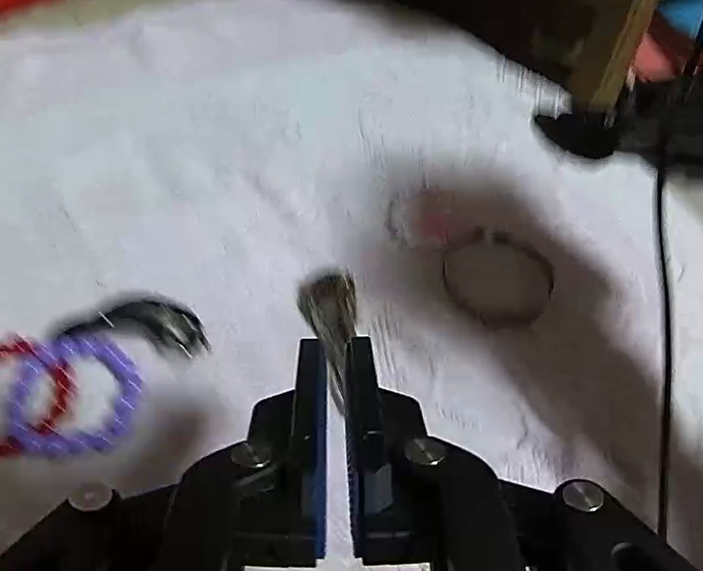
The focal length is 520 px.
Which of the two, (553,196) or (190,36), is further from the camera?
(190,36)

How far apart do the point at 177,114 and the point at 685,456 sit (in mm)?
366

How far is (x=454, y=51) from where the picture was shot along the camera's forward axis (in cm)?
45.2

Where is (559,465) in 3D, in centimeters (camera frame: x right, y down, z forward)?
(9.1, 8.1, 20.3)

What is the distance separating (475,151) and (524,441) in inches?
8.16

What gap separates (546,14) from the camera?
639mm

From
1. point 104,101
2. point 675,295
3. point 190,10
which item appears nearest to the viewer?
point 675,295

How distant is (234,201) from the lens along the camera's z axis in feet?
0.896

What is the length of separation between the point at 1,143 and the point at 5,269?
119 mm

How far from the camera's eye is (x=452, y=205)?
299mm

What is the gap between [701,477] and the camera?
0.665 feet

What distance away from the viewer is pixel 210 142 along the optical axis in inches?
11.87

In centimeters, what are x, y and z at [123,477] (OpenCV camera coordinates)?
(-8.4, 7.5, 17.0)

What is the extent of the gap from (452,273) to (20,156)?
27.2 centimetres

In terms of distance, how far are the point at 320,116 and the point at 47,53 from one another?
0.258 m

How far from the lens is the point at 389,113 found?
35.3 cm

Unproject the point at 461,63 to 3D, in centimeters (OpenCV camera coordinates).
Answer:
(10.4, -20.3, 43.5)

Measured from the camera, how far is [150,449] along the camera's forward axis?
180 millimetres

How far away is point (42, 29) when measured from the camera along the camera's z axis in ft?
1.388

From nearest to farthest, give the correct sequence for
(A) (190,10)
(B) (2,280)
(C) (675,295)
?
(B) (2,280)
(C) (675,295)
(A) (190,10)

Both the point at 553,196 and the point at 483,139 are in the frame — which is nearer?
the point at 553,196

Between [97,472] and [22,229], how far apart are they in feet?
0.468

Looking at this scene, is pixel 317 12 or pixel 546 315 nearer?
pixel 546 315
